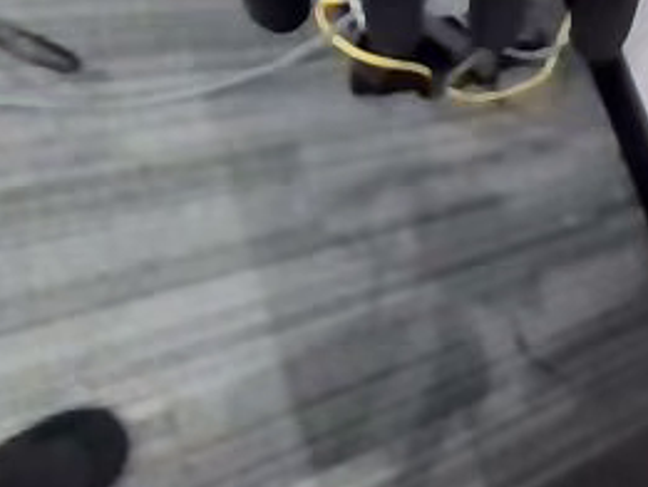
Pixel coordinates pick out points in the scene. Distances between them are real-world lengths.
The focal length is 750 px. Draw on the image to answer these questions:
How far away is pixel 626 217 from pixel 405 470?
1.317 feet

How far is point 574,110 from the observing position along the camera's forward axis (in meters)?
0.881

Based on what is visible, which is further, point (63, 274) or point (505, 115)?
point (505, 115)

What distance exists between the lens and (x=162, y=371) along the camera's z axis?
0.668 meters

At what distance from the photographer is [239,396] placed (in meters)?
0.682

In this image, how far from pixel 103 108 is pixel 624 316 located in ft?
1.904

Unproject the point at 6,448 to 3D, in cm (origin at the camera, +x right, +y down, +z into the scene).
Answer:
(-21.8, 14.3, 61.8)

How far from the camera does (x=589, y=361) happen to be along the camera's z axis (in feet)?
2.609

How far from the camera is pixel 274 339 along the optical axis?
0.701 meters

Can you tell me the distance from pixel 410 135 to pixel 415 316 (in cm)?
19.3

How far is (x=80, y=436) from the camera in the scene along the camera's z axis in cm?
62.5

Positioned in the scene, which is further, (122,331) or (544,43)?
(544,43)

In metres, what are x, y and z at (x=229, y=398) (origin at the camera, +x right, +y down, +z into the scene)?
(-0.074, 0.128, 0.679)

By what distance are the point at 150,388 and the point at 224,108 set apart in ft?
0.846

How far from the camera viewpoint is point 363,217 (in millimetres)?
755

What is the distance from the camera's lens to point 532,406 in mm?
761

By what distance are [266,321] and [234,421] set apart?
86 millimetres

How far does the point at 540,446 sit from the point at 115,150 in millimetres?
489

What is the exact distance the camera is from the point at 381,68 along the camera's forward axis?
756 mm

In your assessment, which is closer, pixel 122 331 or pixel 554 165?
pixel 122 331

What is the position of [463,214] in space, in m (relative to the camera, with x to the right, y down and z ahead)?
(0.147, -0.030, 0.790)
